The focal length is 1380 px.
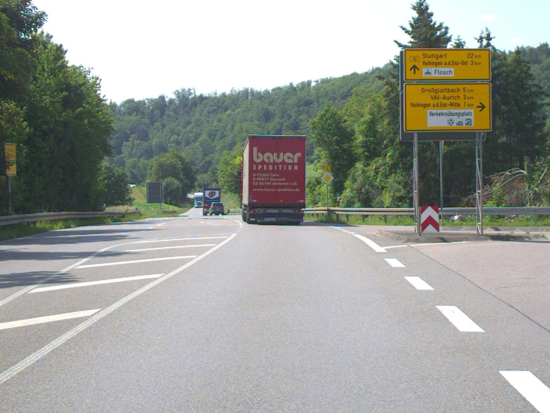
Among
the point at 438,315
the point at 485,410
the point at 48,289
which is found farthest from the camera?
the point at 48,289

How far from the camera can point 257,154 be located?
197 feet

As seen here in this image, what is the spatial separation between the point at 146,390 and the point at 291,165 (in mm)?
50297

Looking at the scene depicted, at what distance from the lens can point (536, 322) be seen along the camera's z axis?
49.7ft

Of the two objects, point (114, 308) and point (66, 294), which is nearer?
point (114, 308)

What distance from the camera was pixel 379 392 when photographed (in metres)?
10.00

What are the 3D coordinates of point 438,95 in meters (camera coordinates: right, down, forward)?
(5.04, -3.39, 42.61)

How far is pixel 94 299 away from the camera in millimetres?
17902

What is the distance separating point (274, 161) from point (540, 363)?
48.8m

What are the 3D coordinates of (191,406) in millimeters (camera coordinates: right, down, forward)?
(-570, 1351, 9460)

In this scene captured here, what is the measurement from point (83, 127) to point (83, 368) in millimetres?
66526

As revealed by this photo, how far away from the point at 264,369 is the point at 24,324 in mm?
4419

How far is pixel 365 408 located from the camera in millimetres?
9260

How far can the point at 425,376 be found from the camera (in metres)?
10.9

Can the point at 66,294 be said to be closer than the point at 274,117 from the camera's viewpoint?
Yes

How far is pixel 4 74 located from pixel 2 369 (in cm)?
4304

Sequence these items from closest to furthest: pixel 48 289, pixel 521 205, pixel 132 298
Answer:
pixel 132 298, pixel 48 289, pixel 521 205

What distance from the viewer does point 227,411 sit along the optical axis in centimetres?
917

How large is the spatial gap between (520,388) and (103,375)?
10.6 feet

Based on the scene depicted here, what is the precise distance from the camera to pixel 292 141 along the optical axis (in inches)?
2375

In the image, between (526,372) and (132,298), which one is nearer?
(526,372)

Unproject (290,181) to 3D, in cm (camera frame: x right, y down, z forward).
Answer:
(69, -109, 6036)

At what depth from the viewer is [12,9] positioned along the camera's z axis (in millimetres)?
47239
